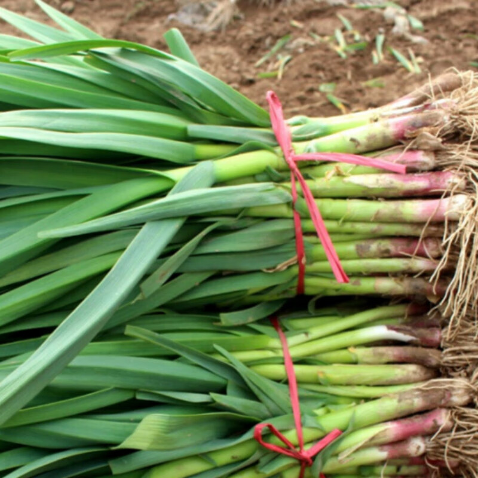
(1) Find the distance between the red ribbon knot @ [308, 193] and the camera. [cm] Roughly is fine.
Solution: It's about 75 centimeters away.
